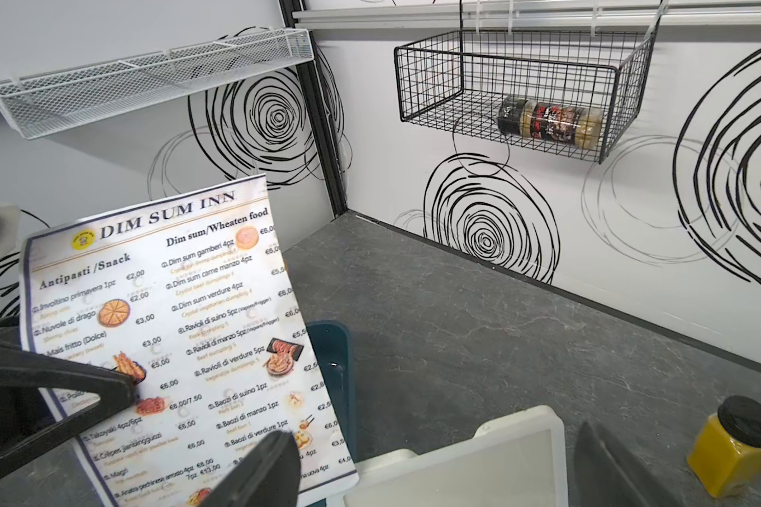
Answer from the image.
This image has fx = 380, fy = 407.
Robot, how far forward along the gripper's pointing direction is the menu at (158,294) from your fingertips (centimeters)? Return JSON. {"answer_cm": 11.3}
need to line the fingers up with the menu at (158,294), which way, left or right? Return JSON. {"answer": "left"}
